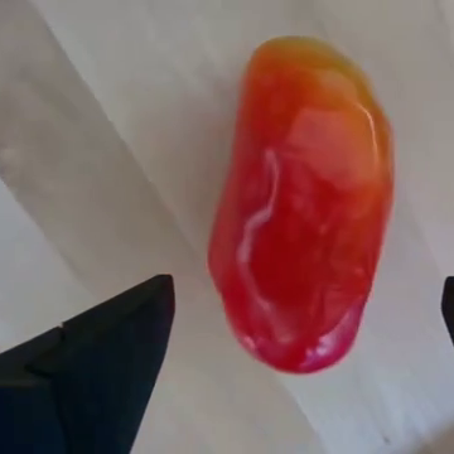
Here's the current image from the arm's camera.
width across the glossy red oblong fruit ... 2 in.
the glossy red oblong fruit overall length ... 4 in.
